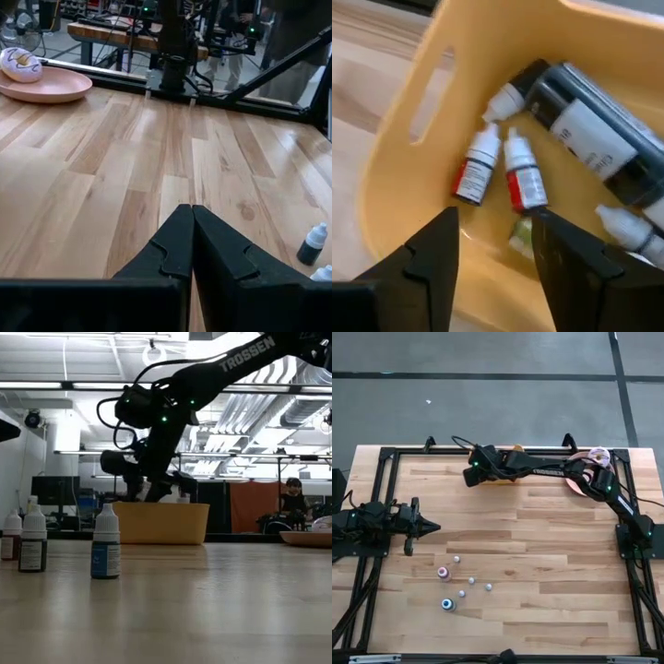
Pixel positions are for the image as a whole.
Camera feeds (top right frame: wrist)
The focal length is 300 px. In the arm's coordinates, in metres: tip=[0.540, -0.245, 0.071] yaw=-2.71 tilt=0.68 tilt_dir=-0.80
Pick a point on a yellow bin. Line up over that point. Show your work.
Yellow bin: pixel (400, 138)
Spot straight below the gripper: (514, 228)
Offset right in the picture ≈ -0.037 m
Offset up in the picture ≈ 0.031 m
Picture right, in the arm's axes = (cos(yaw), sin(yaw)) = (cos(-2.71), sin(-2.71)) = (-0.908, -0.418)
Picture up, in the arm's axes = (-sin(yaw), cos(yaw)) = (0.418, -0.908)
Move = offset right * picture right + offset up * picture up = -0.037 * (-0.908, -0.418) + 0.031 * (0.418, -0.908) = (0.047, -0.013) m
New position = tip + move = (0.540, -0.245) + (0.047, -0.013) = (0.587, -0.258) m
Distance to move = sqrt(0.047^2 + (-0.013)^2) = 0.049 m
Lined up to begin with (within 0.02 m)? 0.049 >= 0.02, so no
